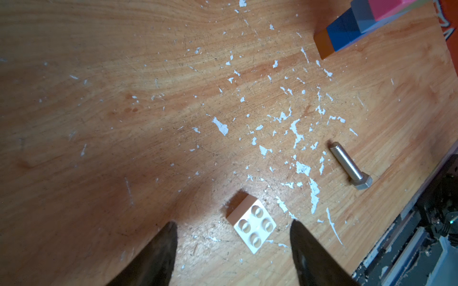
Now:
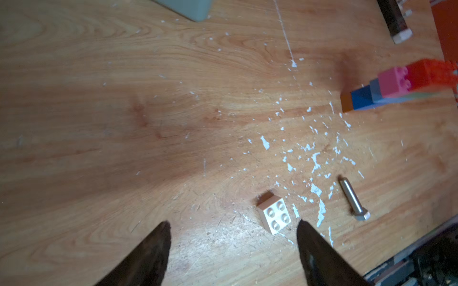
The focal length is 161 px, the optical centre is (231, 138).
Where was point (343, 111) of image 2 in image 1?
[321, 56]
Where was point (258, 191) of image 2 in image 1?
[224, 197]
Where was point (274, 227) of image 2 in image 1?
[253, 243]
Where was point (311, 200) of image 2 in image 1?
[299, 183]
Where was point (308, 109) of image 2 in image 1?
[275, 64]
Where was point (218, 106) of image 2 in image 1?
[131, 89]
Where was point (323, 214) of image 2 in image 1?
[317, 195]
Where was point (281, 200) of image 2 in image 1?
[257, 202]
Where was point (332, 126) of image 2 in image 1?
[309, 80]
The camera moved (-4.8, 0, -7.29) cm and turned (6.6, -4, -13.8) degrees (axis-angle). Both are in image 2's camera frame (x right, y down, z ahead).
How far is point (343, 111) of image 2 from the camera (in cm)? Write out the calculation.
Match in image 1: (321, 56)
Lens distortion: small, but non-square pixels can throw off triangulation
Depth ~ 29.3 cm
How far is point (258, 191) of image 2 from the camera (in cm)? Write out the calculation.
Match in image 1: (224, 197)
Lens distortion: small
Corrected for the turn = (224, 197) rotated by (-6.6, 4, 13.8) degrees = (218, 216)
Parallax in x = 218 - 258 = -40 px
Pixels from centre = 218 - 231 = -13 px
Depth = (focal length * move right - pixels from centre * move ahead) / parallax = (161 * (-4.8) - (-13) * (-7.29)) / (-40) = (-772.8 - 94.77) / (-40) = -867.57 / (-40) = 21.7 cm
